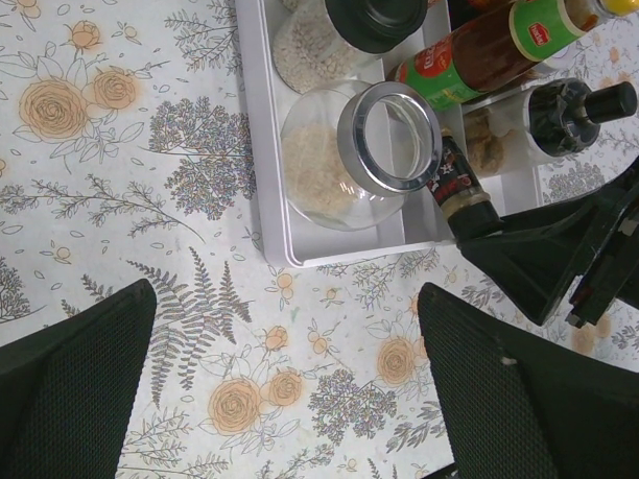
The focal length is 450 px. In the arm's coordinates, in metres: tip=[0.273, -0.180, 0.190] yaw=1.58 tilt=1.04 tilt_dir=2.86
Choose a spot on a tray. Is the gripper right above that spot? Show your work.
Tray: pixel (303, 244)
Spot straight below the gripper: (176, 282)
Gap right in the image: about 0.098 m
Gap up in the image: about 0.029 m
Image right, in the arm's axes = (cos(yaw), sin(yaw)) = (cos(1.58), sin(1.58)) = (-0.009, 1.000)
Image up, in the arm's axes = (-sin(yaw), cos(yaw)) = (-1.000, -0.009)
Move = gap right * image right + gap up * image up = 0.098 * (-0.009, 1.000) + 0.029 * (-1.000, -0.009) = (-0.030, 0.098) m
Target = tip + move = (0.273, -0.180) + (-0.030, 0.098) = (0.243, -0.082) m
Distance to move = sqrt((-0.030)^2 + 0.098^2) = 0.102 m
Lined up (within 0.02 m)? 0.102 >= 0.02, so no
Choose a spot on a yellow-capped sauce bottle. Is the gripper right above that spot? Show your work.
Yellow-capped sauce bottle: pixel (487, 53)
Spot straight below the gripper: (176, 282)
Gap right in the image: about 0.179 m
Gap up in the image: about 0.155 m
Image right, in the arm's axes = (cos(yaw), sin(yaw)) = (cos(1.58), sin(1.58)) = (-0.009, 1.000)
Image up, in the arm's axes = (-sin(yaw), cos(yaw)) = (-1.000, -0.009)
Move = gap right * image right + gap up * image up = 0.179 * (-0.009, 1.000) + 0.155 * (-1.000, -0.009) = (-0.157, 0.178) m
Target = tip + move = (0.273, -0.180) + (-0.157, 0.178) = (0.116, -0.002) m
Distance to move = sqrt((-0.157)^2 + 0.178^2) = 0.237 m
Lined up (within 0.02 m)? 0.237 >= 0.02, so no
